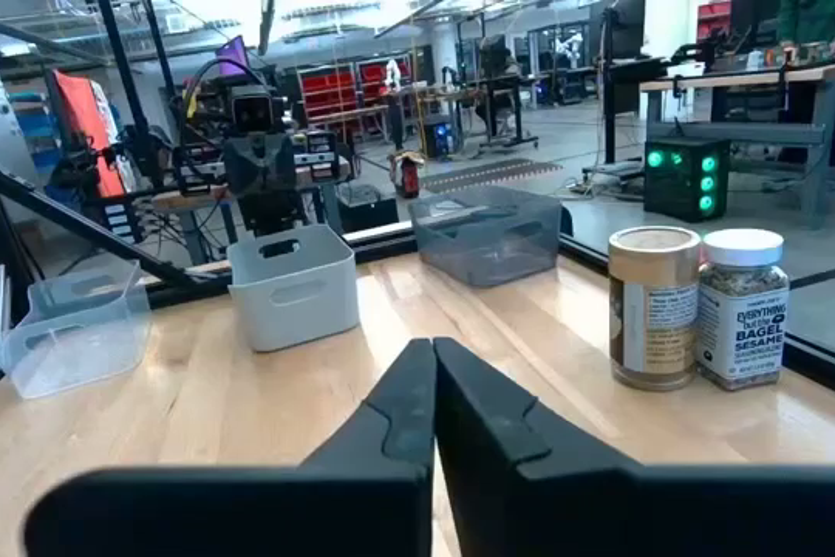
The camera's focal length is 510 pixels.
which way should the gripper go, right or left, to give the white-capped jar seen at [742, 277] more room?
left
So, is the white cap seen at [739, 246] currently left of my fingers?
no
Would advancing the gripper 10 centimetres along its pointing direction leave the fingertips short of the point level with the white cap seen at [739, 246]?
yes
